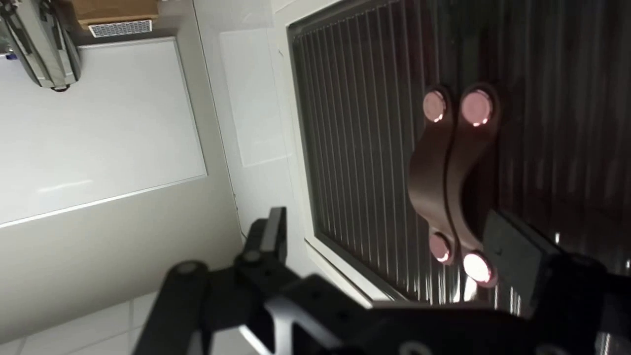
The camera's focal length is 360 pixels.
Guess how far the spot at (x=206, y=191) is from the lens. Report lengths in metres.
2.232
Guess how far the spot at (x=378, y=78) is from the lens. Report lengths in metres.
0.221
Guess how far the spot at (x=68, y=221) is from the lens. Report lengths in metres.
1.891
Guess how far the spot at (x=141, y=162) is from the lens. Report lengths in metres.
2.036
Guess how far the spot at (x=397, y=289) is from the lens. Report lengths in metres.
0.263
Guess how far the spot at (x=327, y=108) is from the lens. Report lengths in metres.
0.290
